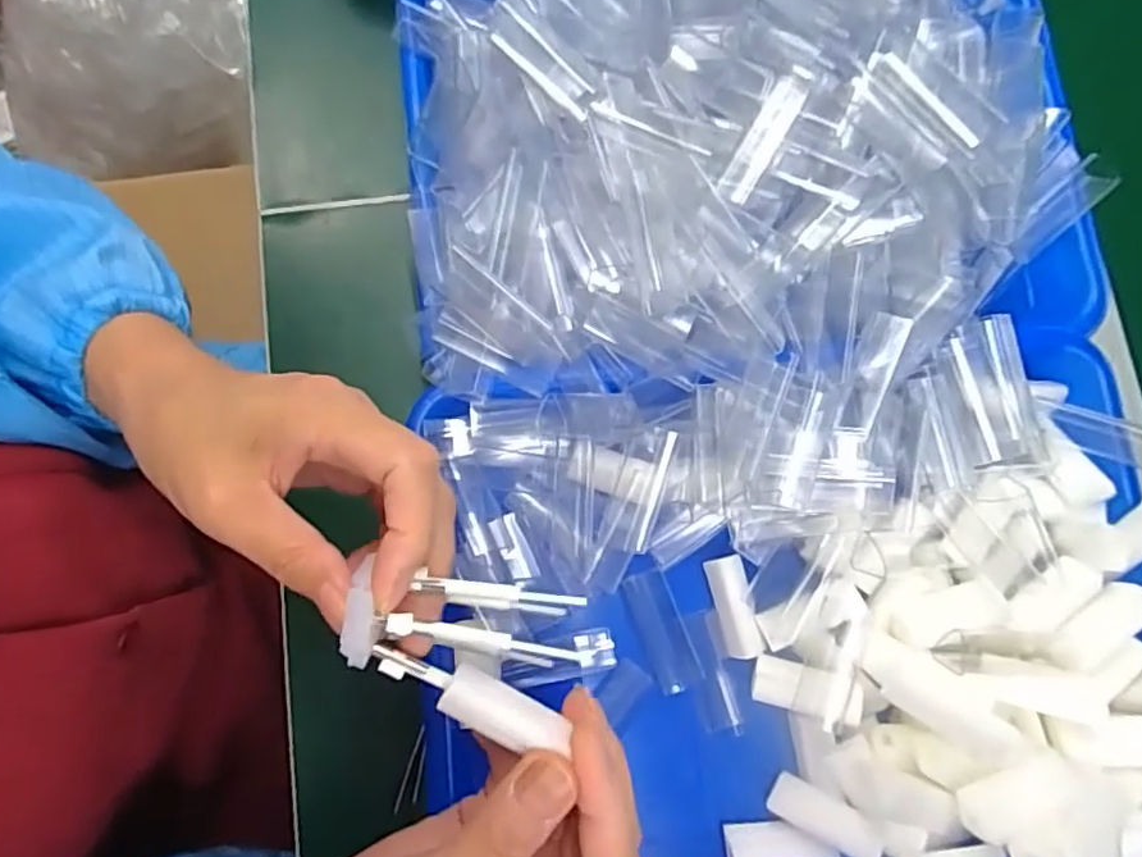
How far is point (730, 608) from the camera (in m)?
0.329
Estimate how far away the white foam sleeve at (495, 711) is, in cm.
23.7
